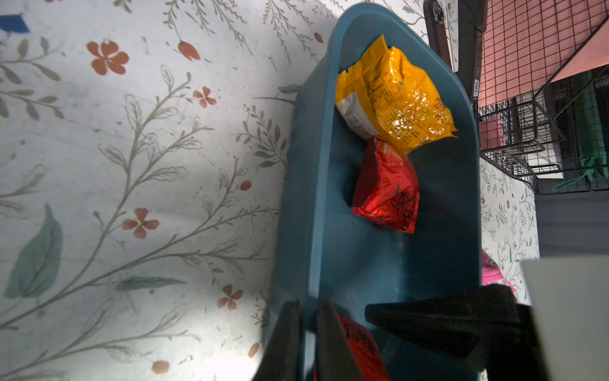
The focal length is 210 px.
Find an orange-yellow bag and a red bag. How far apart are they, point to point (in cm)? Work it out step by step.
Orange-yellow bag: at (390, 103), depth ≈ 15.3 cm
Red bag: at (385, 196), depth ≈ 16.1 cm
Difference in the image plane ≈ 6.2 cm
Depth difference = 16.1 - 15.3 = 0.8 cm
Total distance = √(difference in the image plane² + depth difference²) = √(6.2² + 0.8²) = 6.3 cm
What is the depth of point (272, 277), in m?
0.142
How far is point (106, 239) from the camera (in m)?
0.099
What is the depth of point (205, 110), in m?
0.127
